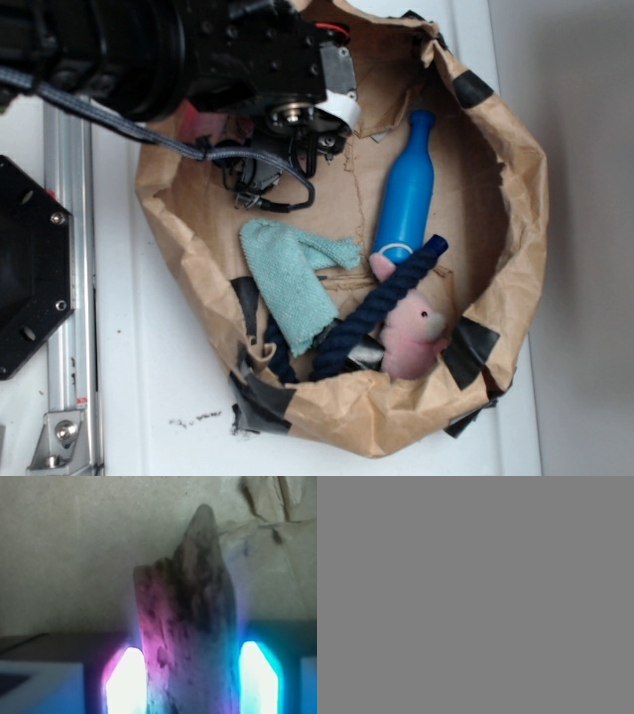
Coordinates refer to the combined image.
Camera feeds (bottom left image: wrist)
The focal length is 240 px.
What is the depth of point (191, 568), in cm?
5.9
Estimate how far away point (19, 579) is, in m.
0.06
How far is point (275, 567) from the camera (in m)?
0.06
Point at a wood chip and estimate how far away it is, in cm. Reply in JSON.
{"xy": [187, 623], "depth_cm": 5.9}
